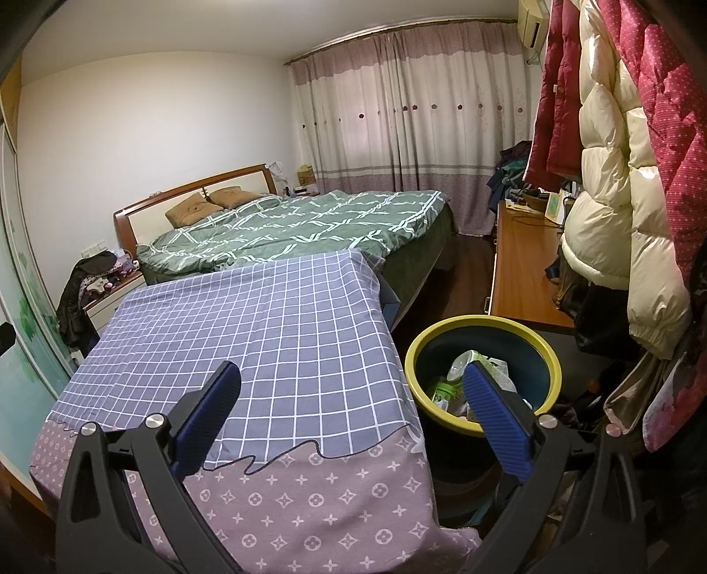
- Range to pixel (260,294)? [feet]
- 1.7 feet
- Give me the range from the camera to pixel (466,89). [feet]
- 6.8 feet
- Estimate the distance between the camera and pixel (351,481). [feet]
- 0.6 feet
- What's the camera's distance to pixel (423,133)? [feet]
- 8.4 feet
- depth of pixel (299,62)
[feet]
- 8.9 feet
- For this image, determine the depth of pixel (347,234). [feet]
- 4.2 feet
- How far away does pixel (164,294) sit from the point where this was shot? [feet]
- 1.8 feet
